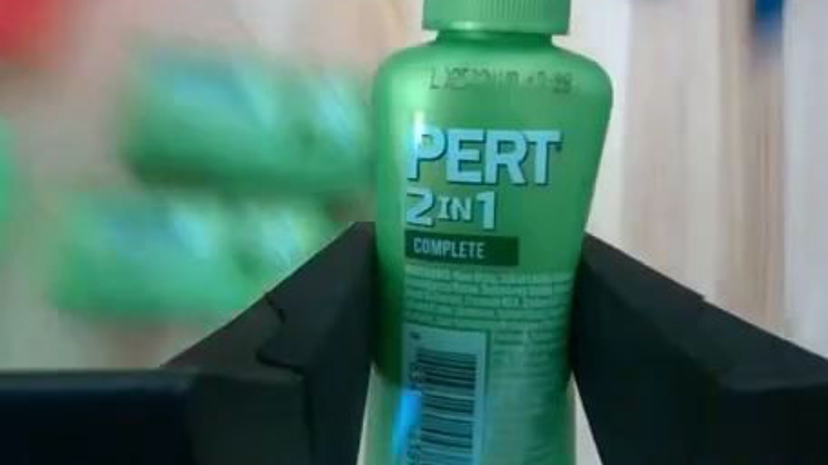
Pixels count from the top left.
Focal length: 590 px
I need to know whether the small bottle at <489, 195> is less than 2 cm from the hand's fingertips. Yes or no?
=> No
